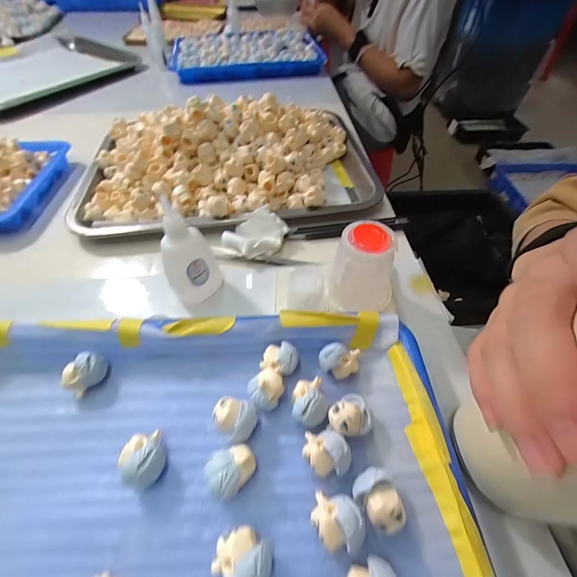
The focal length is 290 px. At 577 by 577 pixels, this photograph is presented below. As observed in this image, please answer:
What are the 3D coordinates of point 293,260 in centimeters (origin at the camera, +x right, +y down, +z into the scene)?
(0.5, -2.8, 29.3)

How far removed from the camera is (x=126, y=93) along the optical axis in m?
0.66

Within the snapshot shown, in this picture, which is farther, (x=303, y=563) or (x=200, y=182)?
(x=200, y=182)

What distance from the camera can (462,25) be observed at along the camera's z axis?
1730mm

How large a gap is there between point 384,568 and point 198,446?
0.390ft

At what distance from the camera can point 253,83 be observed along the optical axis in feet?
2.01

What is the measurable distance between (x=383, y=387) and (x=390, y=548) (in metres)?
0.09

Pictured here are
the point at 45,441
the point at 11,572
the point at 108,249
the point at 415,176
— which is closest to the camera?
the point at 11,572

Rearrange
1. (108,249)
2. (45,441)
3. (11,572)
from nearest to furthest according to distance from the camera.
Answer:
1. (11,572)
2. (45,441)
3. (108,249)

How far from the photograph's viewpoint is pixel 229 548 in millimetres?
143

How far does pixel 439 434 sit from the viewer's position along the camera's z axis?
0.555 ft

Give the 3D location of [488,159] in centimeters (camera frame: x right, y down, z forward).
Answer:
(115.2, -74.2, 166.7)

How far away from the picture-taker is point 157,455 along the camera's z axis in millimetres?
168

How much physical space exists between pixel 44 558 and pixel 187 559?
0.244 ft

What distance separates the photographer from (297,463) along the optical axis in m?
0.18

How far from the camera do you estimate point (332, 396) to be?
0.688 feet

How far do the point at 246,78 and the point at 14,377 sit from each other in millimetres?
641

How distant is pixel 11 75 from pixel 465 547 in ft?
3.08

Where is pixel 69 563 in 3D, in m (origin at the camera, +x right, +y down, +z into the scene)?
(-0.114, 0.142, 0.150)

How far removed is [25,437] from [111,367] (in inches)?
2.45

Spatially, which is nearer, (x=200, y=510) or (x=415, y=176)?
(x=200, y=510)

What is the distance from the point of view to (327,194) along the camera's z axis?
356 mm

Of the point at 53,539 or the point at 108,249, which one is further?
the point at 108,249
